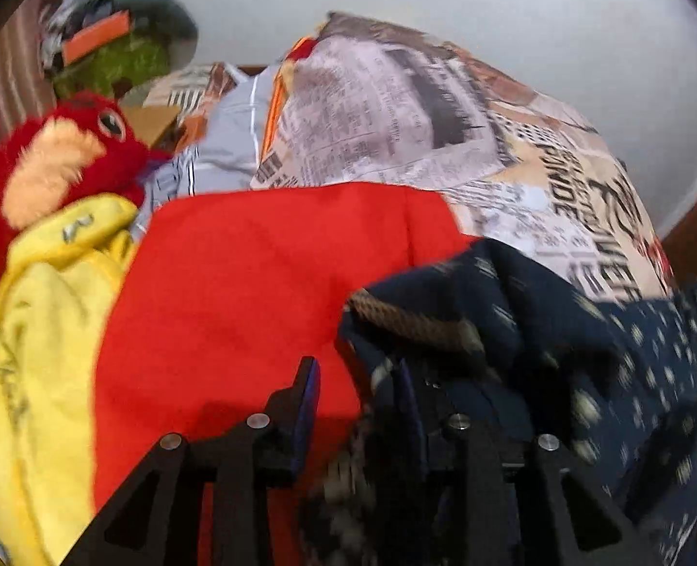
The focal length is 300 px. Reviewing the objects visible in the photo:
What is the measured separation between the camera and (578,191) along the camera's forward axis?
30.1 cm

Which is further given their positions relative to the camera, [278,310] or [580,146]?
[580,146]

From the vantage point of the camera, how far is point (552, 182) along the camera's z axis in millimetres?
310

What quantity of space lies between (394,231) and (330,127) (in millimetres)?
179

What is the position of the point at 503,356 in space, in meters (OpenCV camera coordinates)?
(0.050, 0.024, 0.086)

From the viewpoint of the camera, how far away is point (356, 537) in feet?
0.258

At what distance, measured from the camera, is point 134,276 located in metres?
0.137

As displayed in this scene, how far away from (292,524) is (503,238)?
0.258 m

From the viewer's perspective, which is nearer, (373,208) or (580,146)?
(373,208)

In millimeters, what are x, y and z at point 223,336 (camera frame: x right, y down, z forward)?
(-58, 24, 128)

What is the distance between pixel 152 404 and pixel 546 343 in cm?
15.1

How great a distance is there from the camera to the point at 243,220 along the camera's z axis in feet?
0.550

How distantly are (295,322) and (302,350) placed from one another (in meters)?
0.014

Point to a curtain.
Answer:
(7, 79)

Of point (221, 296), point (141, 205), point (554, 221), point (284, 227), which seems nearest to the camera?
point (221, 296)

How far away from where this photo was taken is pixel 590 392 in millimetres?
69

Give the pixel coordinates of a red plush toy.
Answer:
(54, 171)

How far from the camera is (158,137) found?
0.382 meters

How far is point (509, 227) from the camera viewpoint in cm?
24.0
